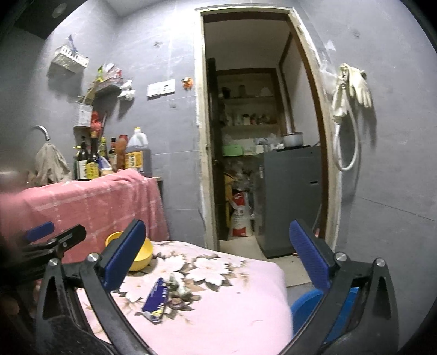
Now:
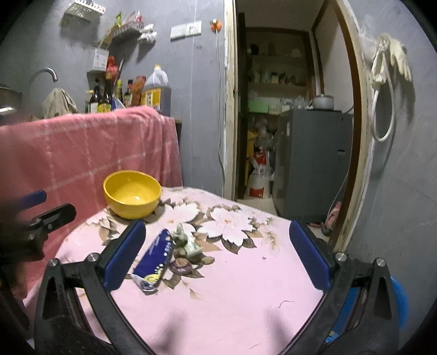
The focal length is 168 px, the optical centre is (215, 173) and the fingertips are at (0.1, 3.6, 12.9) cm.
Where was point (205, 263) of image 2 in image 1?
[194, 300]
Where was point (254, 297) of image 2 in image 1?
[232, 320]
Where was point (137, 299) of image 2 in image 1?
[148, 327]
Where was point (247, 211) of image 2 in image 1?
[223, 258]
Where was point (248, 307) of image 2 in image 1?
[228, 327]
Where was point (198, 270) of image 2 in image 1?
[190, 305]
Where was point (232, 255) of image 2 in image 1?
[214, 293]
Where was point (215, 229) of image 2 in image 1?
[199, 275]
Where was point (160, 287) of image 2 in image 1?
[163, 319]
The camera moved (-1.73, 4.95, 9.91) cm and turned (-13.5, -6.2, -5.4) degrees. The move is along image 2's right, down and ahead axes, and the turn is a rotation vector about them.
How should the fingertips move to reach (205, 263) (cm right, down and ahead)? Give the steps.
Match in image 1: (194, 300)
Lens distortion: too large to triangulate
Depth by eye ≈ 24.8 cm
Right of the camera ≈ -1.6 cm
Down from the camera ≈ 14.8 cm
Offset = (right, down, depth) − fingertips = (-1.6, 14.8, 24.8) − (0.1, 3.6, 12.9) = (-1.7, 11.2, 11.9) cm
Between the fingers? no
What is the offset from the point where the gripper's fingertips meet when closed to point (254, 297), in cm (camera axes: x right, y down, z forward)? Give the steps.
Match in image 1: (232, 320)
Lens distortion: too large to triangulate
Depth by eye ≈ 17.8 cm
Right of the camera ≈ 5.4 cm
Down from the camera ≈ 16.8 cm
Offset = (right, down, depth) − fingertips = (5.4, 16.8, 17.8) − (0.1, 3.6, 12.9) = (5.3, 13.2, 4.9) cm
Between the fingers? no
